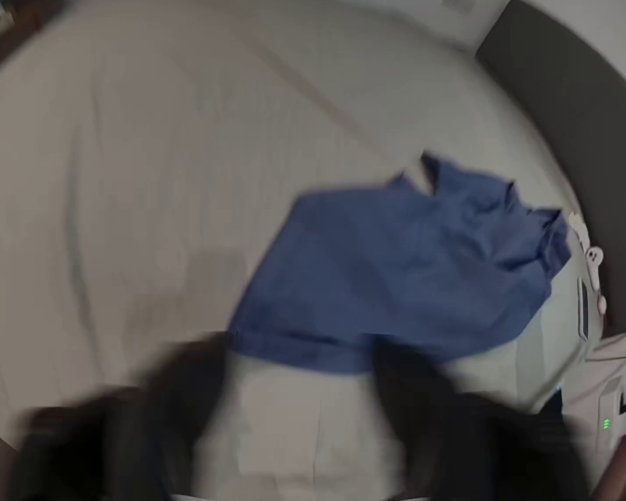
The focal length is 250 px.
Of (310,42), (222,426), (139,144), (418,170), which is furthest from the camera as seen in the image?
(310,42)

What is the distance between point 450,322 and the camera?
248mm

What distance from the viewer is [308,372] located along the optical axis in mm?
198

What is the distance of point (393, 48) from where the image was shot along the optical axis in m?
0.508

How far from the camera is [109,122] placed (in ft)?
0.692

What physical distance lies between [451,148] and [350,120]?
0.204 meters

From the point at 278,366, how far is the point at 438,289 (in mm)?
185

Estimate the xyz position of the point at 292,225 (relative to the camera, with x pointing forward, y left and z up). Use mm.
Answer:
(235, 19, 23)

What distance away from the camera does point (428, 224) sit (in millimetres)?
284

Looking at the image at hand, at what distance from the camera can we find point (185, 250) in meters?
0.199

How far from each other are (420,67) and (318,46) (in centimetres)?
31.0

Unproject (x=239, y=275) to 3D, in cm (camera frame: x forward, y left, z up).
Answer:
(20.7, 6.2, -2.2)

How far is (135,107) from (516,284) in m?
0.579

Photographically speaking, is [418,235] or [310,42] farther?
[310,42]

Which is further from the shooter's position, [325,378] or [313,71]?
[313,71]

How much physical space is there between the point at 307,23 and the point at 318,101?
353 millimetres

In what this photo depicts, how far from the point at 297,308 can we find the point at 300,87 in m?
0.308

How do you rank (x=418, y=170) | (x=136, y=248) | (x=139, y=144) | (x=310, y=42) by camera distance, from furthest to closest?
(x=310, y=42) → (x=418, y=170) → (x=139, y=144) → (x=136, y=248)

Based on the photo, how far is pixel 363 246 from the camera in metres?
0.246

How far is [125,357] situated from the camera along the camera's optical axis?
15.5cm

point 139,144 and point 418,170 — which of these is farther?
point 418,170

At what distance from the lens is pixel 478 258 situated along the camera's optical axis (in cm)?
29.2

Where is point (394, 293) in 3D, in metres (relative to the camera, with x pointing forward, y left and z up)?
(0.240, -0.080, -0.044)
